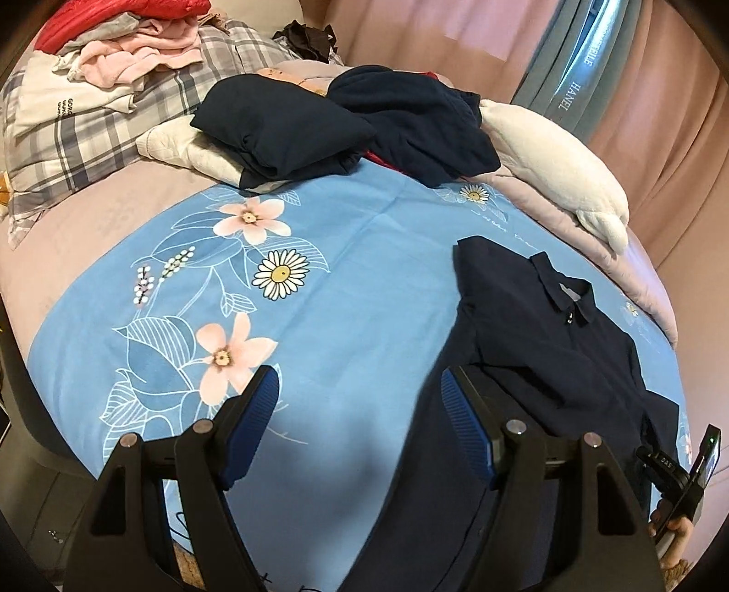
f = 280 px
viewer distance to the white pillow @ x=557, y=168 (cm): 53
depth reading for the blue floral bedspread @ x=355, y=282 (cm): 32
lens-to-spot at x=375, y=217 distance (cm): 41
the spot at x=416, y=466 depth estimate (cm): 20
